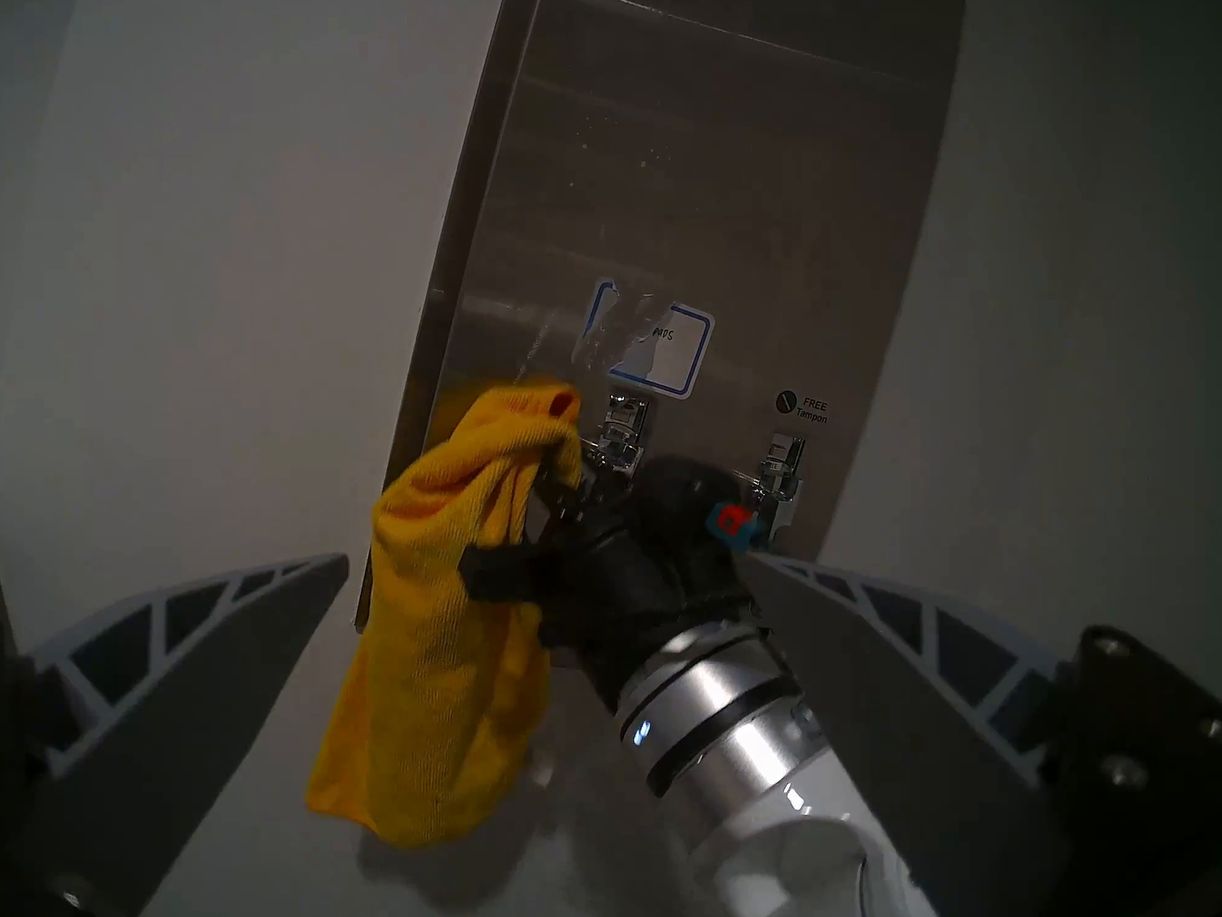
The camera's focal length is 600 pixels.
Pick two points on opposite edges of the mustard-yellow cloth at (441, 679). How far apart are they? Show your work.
Physical size ≈ 26.5 cm
Endpoints: (403, 845), (511, 386)
Size in the image = √((511 − 403)² + (845 − 386)²) = 472 px
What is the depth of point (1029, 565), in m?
0.551
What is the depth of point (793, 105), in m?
0.368
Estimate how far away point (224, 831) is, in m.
0.444
